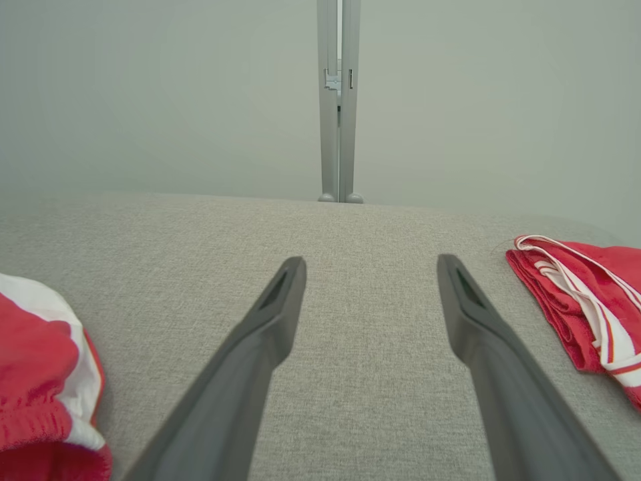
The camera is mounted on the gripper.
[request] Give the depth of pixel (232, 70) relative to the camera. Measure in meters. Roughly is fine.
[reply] 0.66
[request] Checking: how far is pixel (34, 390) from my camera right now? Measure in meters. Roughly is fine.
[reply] 0.16
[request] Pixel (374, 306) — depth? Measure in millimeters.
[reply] 262
